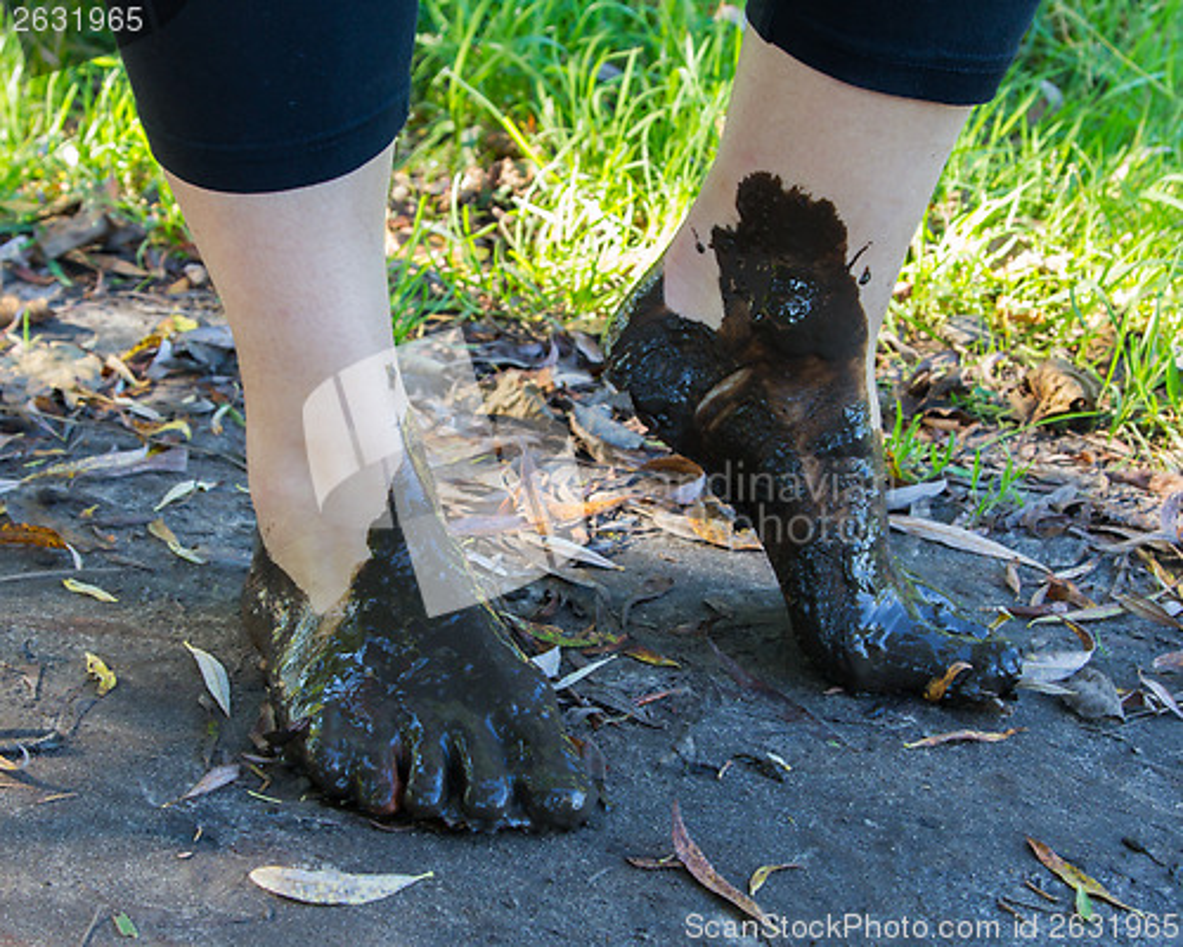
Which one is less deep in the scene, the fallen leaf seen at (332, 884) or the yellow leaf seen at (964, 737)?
the fallen leaf
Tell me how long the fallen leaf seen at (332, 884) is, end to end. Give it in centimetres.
6 centimeters
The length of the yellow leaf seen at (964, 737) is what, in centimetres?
5 centimeters
